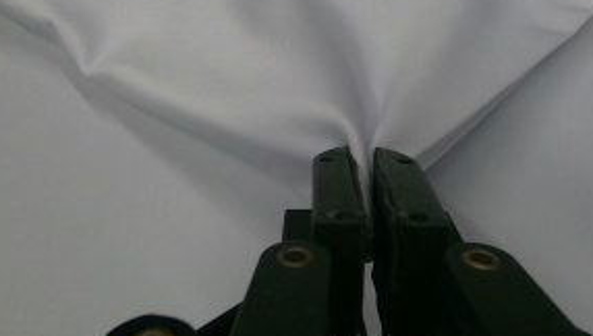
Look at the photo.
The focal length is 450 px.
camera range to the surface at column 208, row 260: 5.2 inches
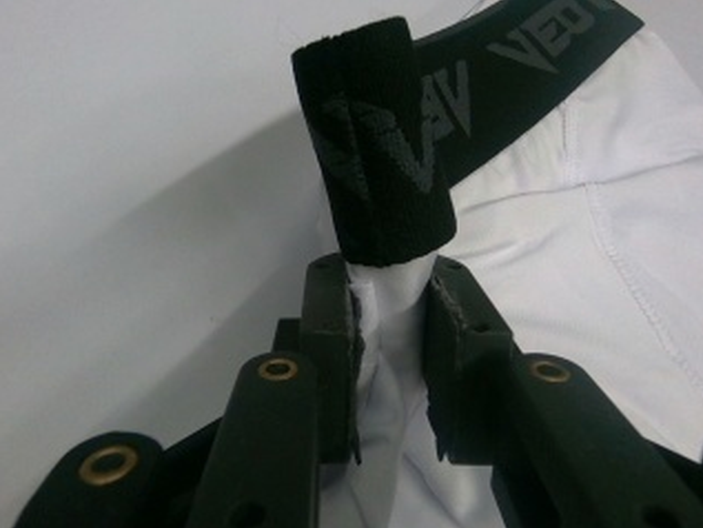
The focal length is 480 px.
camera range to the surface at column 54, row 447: 3.3 inches
